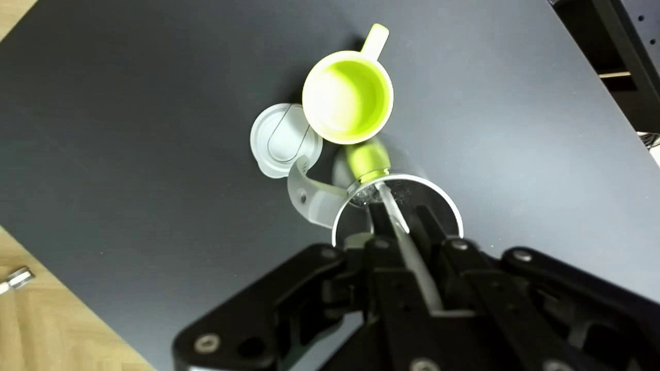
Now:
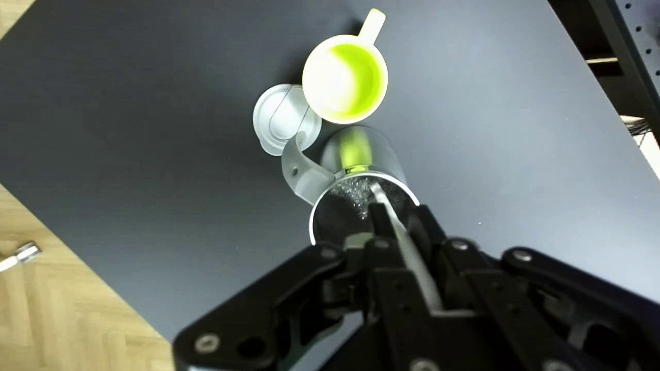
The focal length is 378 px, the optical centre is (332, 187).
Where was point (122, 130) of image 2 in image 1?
[113, 154]
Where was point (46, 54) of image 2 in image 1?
[33, 76]
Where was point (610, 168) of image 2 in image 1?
[628, 186]
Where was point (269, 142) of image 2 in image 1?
[269, 165]
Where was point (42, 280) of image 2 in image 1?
[35, 306]
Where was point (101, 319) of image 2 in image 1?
[96, 347]
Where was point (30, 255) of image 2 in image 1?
[23, 281]
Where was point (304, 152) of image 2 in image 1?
[308, 175]
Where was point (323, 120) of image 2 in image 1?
[324, 140]
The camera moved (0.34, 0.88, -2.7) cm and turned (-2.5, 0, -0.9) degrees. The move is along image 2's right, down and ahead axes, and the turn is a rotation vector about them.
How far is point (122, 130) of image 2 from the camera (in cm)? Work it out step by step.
Match in image 1: (113, 154)
Lens distortion: small
Corrected for the turn = (113, 154) rotated by (2.5, 0, 0.9) degrees = (113, 134)
Disparity in x = 113 - 122 = -9 px, too small to triangulate
Estimated depth: about 49.6 cm
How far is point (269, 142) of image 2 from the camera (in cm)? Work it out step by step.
Match in image 1: (269, 165)
Lens distortion: small
Corrected for the turn = (269, 165) rotated by (2.5, 0, 0.9) degrees = (269, 147)
Disparity in y = 147 - 142 = 5 px, too small to triangulate
Estimated depth: about 48.4 cm
